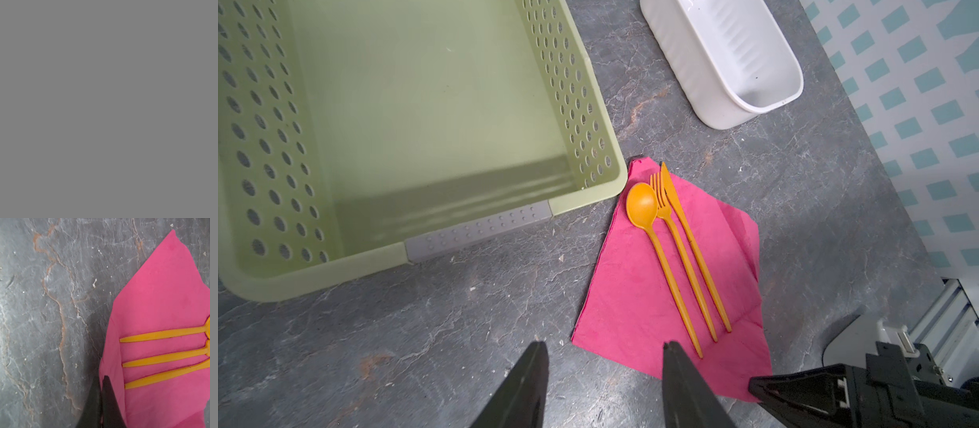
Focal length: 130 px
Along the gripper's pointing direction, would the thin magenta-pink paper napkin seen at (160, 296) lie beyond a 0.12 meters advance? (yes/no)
No.
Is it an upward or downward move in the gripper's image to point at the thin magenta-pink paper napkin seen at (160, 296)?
Up.
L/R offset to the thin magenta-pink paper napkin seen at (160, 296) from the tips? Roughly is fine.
Right: 0.07 meters.
